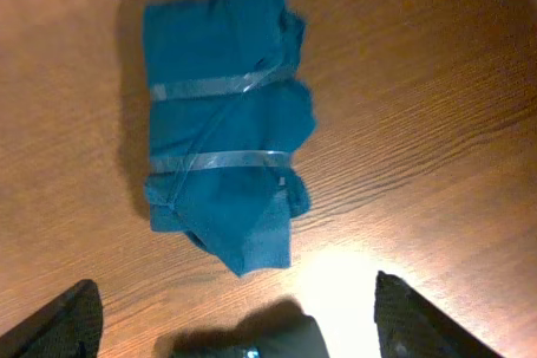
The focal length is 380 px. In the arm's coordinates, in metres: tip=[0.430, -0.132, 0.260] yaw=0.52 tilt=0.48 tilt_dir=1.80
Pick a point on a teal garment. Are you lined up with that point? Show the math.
Teal garment: at (227, 36)
Going straight down, the gripper lands at: (185, 213)
Offset right in the picture: about 0.031 m
Offset up in the picture: about 0.139 m
Picture right, in the arm's axes = (cos(yaw), sin(yaw)) = (cos(0.52), sin(0.52)) = (0.868, 0.497)
Picture up, in the arm's axes = (-sin(yaw), cos(yaw)) = (-0.497, 0.868)
Move = offset right * picture right + offset up * picture up = 0.031 * (0.868, 0.497) + 0.139 * (-0.497, 0.868) = (-0.042, 0.136) m
Goal = tip + move = (0.430, -0.132) + (-0.042, 0.136) = (0.388, 0.004) m
Distance to move = sqrt((-0.042)^2 + 0.136^2) = 0.142 m
Lined up (within 0.02 m)? 0.142 >= 0.02, so no
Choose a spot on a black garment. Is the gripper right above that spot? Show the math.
Black garment: at (292, 350)
Going straight down, the gripper lands at: (185, 213)
Offset right in the picture: about 0.099 m
Offset up in the picture: about -0.129 m
Picture right, in the arm's axes = (cos(yaw), sin(yaw)) = (cos(0.52), sin(0.52)) = (0.868, 0.497)
Picture up, in the arm's axes = (-sin(yaw), cos(yaw)) = (-0.497, 0.868)
Move = offset right * picture right + offset up * picture up = 0.099 * (0.868, 0.497) + (-0.129) * (-0.497, 0.868) = (0.150, -0.063) m
Goal = tip + move = (0.430, -0.132) + (0.150, -0.063) = (0.580, -0.195) m
Distance to move = sqrt(0.150^2 + (-0.063)^2) = 0.163 m
Lined up (within 0.02 m)? 0.163 >= 0.02, so no
